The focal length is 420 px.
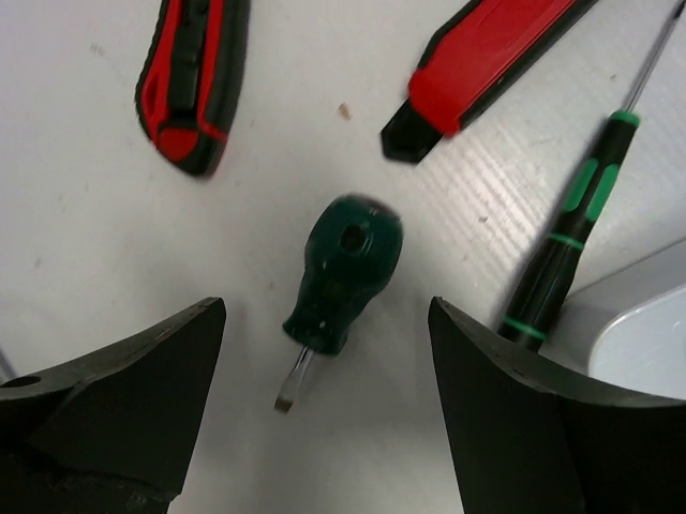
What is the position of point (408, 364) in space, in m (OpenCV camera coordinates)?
(0.027, 0.042, 0.175)

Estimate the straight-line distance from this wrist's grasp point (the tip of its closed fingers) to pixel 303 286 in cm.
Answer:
1.4

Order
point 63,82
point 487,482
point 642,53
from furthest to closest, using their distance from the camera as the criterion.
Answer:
point 63,82, point 642,53, point 487,482

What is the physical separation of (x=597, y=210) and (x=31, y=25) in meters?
0.258

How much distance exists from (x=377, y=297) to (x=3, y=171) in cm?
19.2

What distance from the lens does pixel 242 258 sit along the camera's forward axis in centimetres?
18.5

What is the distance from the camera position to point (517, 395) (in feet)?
0.249

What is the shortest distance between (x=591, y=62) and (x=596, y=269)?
0.078 m

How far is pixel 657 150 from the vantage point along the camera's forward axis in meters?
0.153

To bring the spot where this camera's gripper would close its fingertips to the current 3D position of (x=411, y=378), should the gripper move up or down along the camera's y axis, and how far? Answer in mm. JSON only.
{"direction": "down", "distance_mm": 32}

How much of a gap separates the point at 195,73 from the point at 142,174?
0.055 m

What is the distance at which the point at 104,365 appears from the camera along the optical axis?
86mm

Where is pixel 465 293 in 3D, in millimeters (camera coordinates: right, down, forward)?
(49, 12, 169)

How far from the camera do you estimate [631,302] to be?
0.125 m

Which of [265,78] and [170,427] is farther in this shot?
[265,78]

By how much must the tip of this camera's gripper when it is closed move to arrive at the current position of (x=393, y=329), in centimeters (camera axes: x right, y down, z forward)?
(2.7, 1.1, 2.6)

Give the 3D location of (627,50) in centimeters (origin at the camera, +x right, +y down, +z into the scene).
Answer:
(10.4, -7.8, 15.2)

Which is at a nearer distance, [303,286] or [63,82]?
[303,286]

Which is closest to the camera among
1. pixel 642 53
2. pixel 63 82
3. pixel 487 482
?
pixel 487 482

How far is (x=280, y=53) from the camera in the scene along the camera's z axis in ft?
0.576

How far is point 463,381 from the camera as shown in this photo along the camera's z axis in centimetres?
10.9

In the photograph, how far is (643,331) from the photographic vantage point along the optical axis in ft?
0.400

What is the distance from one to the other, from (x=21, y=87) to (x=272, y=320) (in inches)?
6.49

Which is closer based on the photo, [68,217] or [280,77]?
[280,77]

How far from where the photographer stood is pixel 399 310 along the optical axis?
0.175 m

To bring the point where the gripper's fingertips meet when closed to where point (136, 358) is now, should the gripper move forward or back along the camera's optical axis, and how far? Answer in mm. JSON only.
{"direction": "back", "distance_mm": 59}

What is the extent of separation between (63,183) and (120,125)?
0.041m
